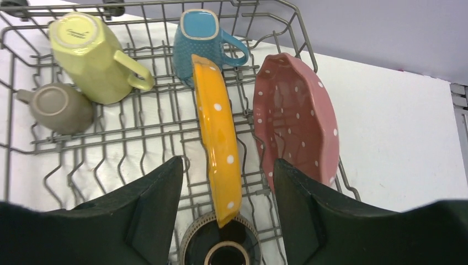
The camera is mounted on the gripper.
Is the reddish dotted scalloped plate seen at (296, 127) on the left or right of the gripper as seen in the photo? Tell me briefly.
Answer: Hmm, right.
Before grasping the light-blue mug, should you move the gripper right?
Answer: No
How far forward until the jaws are level with the reddish dotted scalloped plate (millimetres)? Roughly is fine. Tell me briefly.
Answer: About 111 millimetres, forward only.
Along the approach axis only, how far from the fingertips to the light-blue mug (millimetres)? Roughly is fine. Tell me briefly.
Answer: 212 millimetres forward.
